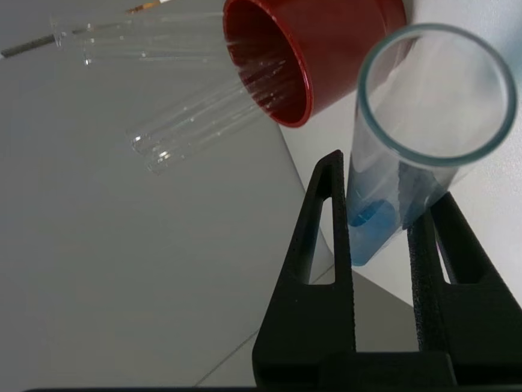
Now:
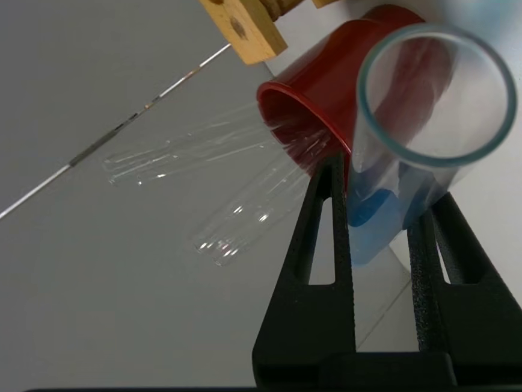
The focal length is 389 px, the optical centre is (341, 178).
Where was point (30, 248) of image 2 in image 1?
out of view
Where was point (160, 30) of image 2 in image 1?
out of view
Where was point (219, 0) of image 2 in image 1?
out of view
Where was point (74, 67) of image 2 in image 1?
out of view
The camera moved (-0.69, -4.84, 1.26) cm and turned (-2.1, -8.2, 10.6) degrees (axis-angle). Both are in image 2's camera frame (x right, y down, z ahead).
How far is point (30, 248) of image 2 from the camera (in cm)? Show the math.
Same point in image 1: out of view, so can't triangulate
Depth by eye ≈ 31.7 cm
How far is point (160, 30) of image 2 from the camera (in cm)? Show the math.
Same point in image 1: out of view, so can't triangulate
Depth by eye ≈ 34.1 cm
